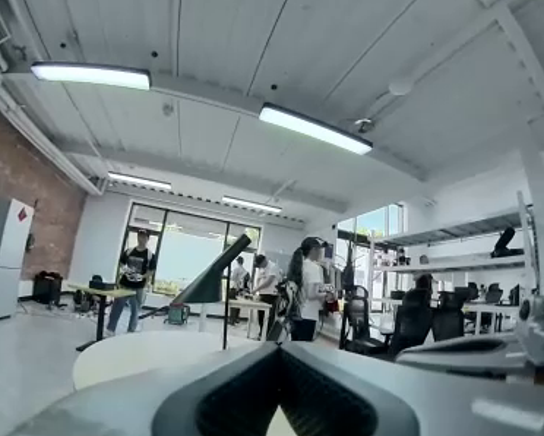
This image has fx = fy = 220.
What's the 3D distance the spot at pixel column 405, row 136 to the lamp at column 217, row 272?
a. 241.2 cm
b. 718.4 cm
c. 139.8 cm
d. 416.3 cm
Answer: a
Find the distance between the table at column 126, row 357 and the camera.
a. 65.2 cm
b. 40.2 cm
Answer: a
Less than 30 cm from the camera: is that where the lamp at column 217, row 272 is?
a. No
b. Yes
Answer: a
